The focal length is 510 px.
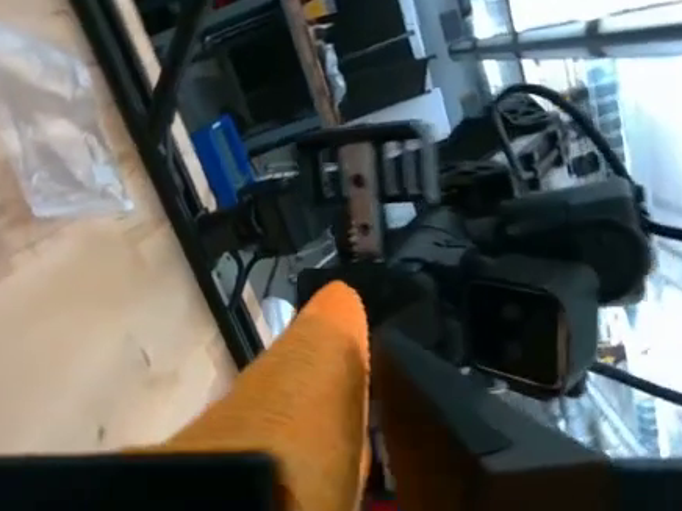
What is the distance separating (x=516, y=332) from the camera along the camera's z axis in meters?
0.22

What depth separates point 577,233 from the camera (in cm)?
25.2

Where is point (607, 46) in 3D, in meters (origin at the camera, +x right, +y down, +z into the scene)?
(1.281, -1.014, 2.552)

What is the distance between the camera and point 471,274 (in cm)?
22.4

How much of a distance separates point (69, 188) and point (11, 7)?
0.504 feet

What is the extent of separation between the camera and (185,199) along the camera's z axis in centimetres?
58.6

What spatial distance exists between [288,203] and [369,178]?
1.181 feet

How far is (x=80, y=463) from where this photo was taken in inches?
1.30

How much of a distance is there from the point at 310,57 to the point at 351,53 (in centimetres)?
154.2

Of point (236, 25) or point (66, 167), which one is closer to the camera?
point (66, 167)

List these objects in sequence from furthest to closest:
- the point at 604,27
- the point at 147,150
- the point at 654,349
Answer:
the point at 654,349 > the point at 604,27 > the point at 147,150

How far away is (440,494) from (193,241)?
1.769 ft

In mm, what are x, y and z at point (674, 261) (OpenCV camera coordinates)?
(2519, 49, 4036)

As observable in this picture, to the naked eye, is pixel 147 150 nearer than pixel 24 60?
No

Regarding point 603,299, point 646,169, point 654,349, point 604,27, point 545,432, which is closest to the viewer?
point 545,432

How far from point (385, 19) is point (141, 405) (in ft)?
11.97

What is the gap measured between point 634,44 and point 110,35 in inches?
97.66

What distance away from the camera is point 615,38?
246.1cm

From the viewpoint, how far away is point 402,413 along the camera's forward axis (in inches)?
3.39

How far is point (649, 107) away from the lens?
11.923 feet

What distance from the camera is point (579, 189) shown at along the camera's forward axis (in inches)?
10.45

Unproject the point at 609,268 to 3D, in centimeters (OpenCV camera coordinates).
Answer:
(12.6, 0.6, 24.9)

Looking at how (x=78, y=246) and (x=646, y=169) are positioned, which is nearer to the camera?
(x=78, y=246)
